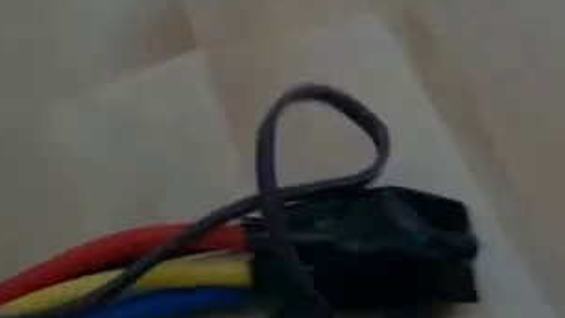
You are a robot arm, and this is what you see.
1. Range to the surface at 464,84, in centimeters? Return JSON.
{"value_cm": 12.7}
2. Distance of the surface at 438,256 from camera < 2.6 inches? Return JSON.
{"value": false}
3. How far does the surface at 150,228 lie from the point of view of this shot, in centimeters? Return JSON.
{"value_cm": 10.7}
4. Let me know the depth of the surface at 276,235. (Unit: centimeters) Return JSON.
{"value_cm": 10.1}
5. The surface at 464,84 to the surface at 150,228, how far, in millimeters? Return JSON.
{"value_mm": 71}
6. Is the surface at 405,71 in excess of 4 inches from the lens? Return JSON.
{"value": true}
